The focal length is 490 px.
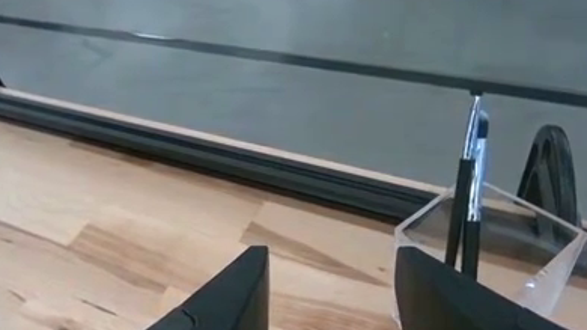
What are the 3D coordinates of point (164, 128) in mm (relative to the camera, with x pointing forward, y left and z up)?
(407, 107, 30)

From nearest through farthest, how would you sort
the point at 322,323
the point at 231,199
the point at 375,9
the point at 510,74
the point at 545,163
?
the point at 322,323 → the point at 545,163 → the point at 231,199 → the point at 510,74 → the point at 375,9

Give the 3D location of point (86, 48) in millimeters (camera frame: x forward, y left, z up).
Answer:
(2336, 993, 555)

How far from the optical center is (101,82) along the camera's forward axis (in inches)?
82.95

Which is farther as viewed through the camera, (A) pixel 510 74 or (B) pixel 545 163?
(A) pixel 510 74

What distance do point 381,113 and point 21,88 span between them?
1.580 m

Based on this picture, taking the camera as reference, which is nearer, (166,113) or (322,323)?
(322,323)

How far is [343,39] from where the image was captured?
214.0 cm

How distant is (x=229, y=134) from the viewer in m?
1.760

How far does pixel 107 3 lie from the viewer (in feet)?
8.788

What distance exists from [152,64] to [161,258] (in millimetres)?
1980

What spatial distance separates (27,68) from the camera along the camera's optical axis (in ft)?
7.438

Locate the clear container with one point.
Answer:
(541, 259)

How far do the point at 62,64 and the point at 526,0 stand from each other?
6.988ft

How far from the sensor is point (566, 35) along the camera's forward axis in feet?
6.466

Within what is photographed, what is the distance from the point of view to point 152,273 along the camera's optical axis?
32.0 cm

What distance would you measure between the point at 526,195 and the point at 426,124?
4.501ft

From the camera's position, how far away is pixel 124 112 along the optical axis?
6.328ft
